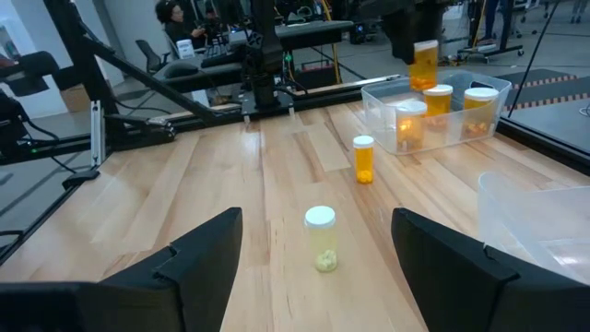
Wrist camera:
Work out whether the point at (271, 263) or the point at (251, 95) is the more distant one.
The point at (251, 95)

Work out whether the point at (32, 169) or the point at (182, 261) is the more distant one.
The point at (32, 169)

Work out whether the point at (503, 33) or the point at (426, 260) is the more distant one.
The point at (503, 33)

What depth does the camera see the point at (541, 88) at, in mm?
~3025 mm

